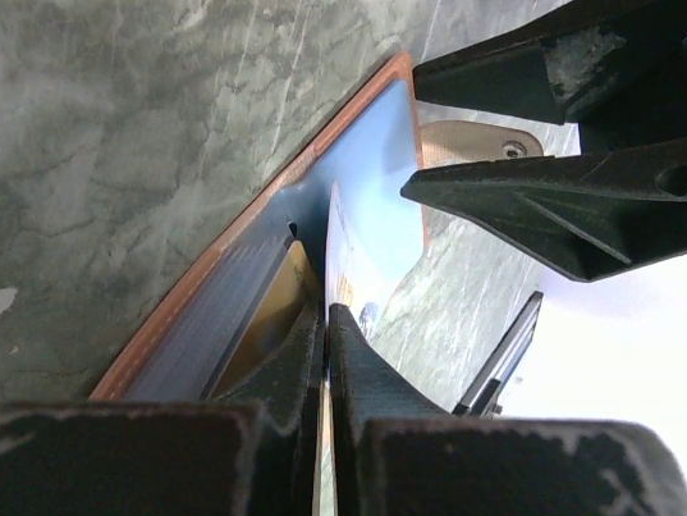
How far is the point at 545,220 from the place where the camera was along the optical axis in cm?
17.7

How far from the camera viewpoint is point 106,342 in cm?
11.1

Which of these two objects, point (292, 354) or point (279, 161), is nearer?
point (292, 354)

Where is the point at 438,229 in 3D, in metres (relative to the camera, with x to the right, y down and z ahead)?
(0.051, -0.015, 0.272)

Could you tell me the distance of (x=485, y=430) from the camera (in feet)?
0.11

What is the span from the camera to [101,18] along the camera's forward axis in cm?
8.9

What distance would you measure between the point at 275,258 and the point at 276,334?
26 millimetres

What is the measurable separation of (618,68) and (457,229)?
0.449 feet

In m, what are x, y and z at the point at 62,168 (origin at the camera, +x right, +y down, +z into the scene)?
(-0.052, -0.017, 0.091)

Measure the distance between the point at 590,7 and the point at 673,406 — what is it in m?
0.66

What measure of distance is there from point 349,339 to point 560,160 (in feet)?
0.29

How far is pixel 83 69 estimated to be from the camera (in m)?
0.09

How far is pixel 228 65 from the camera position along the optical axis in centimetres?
11.7

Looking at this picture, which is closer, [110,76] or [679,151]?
[110,76]

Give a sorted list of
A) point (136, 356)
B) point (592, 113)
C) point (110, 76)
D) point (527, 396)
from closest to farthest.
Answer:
point (110, 76), point (136, 356), point (592, 113), point (527, 396)

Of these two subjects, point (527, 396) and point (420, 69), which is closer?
point (420, 69)

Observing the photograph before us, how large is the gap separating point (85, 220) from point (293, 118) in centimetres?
6.6

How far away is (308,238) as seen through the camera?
163 millimetres

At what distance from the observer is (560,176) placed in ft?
0.48

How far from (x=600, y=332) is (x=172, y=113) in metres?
0.70

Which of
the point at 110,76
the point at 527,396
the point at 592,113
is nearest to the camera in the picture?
the point at 110,76

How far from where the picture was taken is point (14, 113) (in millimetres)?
81

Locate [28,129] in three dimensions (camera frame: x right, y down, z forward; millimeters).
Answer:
(-54, -22, 84)
